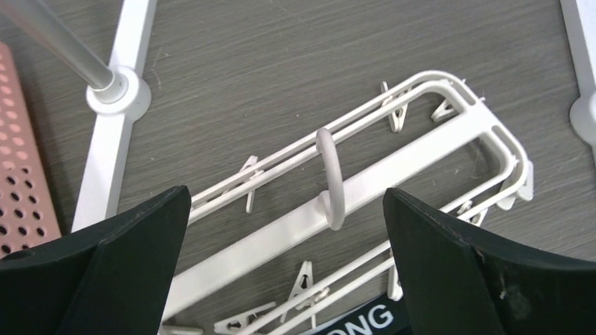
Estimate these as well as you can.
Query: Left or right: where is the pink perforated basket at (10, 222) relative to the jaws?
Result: left
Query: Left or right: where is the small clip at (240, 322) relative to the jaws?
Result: left
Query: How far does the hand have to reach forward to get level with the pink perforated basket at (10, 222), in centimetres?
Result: 3.9 centimetres
